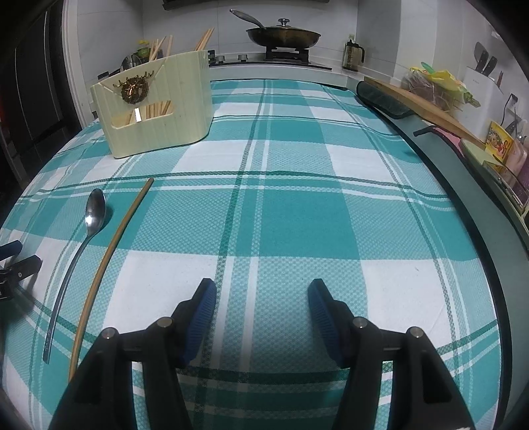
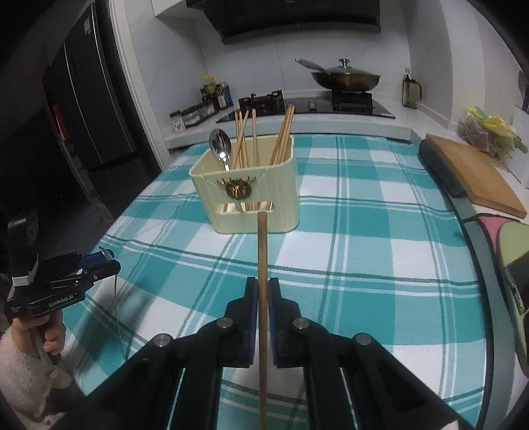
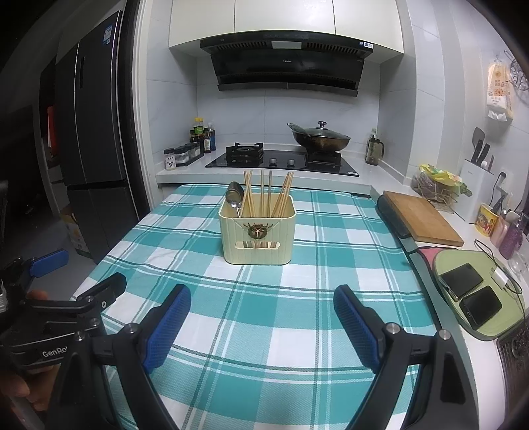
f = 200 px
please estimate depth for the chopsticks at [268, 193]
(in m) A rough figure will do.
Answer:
Roughly 0.51 metres.
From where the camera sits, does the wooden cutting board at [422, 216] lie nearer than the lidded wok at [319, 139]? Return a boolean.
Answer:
True
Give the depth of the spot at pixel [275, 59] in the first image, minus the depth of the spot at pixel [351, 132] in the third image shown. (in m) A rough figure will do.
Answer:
-0.54 metres.
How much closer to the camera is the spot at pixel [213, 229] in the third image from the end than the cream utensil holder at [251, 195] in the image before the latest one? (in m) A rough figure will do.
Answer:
0.14 metres.
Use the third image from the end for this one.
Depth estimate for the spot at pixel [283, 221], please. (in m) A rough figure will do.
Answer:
Roughly 0.16 metres.
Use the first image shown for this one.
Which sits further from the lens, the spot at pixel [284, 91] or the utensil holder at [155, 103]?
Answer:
The spot at pixel [284, 91].
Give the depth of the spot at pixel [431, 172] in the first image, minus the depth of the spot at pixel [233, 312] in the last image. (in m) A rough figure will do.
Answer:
-0.14 metres.
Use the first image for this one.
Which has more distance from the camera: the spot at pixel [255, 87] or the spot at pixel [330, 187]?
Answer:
The spot at pixel [255, 87].
